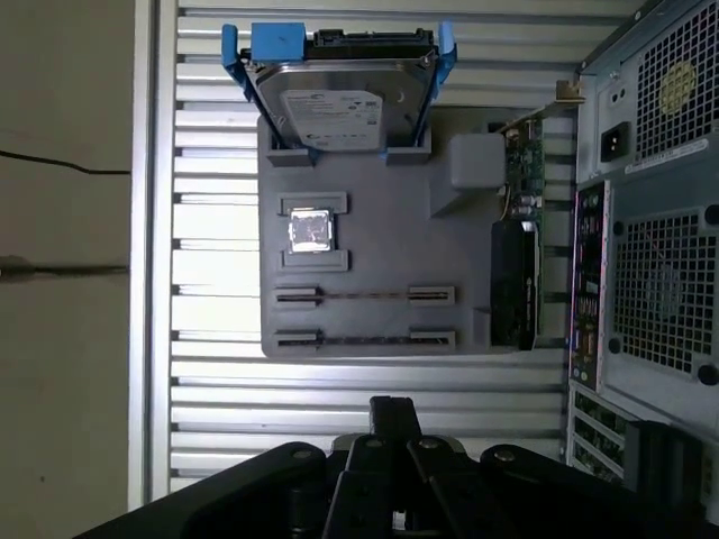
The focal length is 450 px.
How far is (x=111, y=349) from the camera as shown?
1183mm

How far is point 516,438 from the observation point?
1.248 feet

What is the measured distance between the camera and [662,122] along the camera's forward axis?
0.286 meters

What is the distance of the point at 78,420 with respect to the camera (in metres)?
1.194

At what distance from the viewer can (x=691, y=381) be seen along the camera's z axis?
234mm

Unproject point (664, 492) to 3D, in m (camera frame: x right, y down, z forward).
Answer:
(0.163, 0.117, 0.235)

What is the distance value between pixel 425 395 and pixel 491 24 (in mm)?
321

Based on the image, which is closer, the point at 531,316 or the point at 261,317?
the point at 531,316

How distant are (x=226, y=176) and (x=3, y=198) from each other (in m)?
1.162

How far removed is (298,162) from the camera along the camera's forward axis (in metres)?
0.353

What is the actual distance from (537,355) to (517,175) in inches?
6.17

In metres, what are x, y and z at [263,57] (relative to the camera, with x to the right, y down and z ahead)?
(-0.048, -0.107, 0.217)

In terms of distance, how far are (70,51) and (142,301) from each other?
1148 millimetres

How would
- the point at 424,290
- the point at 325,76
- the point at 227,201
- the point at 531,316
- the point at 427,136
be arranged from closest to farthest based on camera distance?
1. the point at 325,76
2. the point at 531,316
3. the point at 427,136
4. the point at 424,290
5. the point at 227,201

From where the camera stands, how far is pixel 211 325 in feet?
1.249

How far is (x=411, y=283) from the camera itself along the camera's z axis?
0.370 m

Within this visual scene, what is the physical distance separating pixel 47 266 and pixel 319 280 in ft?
1.280

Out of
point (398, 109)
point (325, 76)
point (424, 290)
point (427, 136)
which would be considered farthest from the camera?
point (424, 290)

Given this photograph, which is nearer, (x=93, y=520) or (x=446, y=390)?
(x=446, y=390)

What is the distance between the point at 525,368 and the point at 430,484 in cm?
31.6

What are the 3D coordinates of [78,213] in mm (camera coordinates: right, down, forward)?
(-752, -161, 1171)

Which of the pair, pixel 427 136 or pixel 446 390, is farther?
pixel 446 390

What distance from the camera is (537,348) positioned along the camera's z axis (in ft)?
1.242
